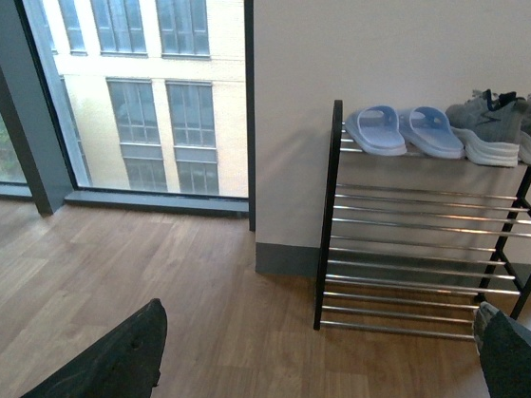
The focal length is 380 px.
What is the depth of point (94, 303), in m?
1.07
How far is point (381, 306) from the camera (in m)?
1.05
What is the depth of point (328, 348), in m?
0.93
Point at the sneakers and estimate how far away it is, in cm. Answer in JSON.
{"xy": [487, 128], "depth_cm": 68.4}
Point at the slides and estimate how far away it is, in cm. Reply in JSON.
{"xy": [377, 129], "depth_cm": 76.6}
